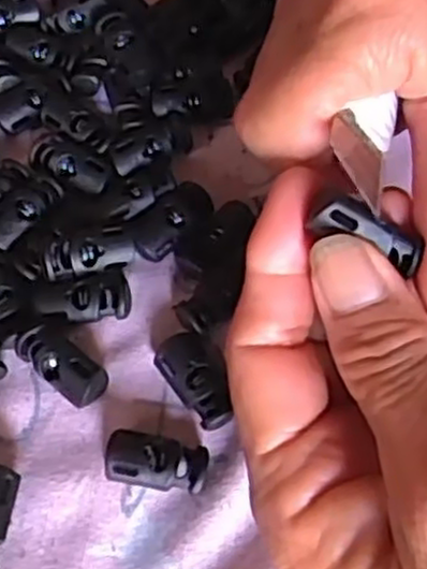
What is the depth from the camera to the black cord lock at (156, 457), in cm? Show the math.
Edges: (104, 452), (207, 470)
Actual size across the view ≈ 2.9 cm
Size in the image = sqrt((207 - 104)^2 + (470 - 452)^2) = 105 px
Focal length ≈ 780 px
Distance from the camera = focal length * actual size / size in the image = 780 * 2.9 / 105 = 21.5 cm
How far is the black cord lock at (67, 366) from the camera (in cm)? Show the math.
Edges: (30, 329), (99, 399)
Actual size across the view ≈ 2.8 cm
Size in the image = sqrt((99 - 30)^2 + (399 - 329)^2) = 98 px
Distance from the camera = focal length * actual size / size in the image = 780 * 2.8 / 98 = 22.3 cm
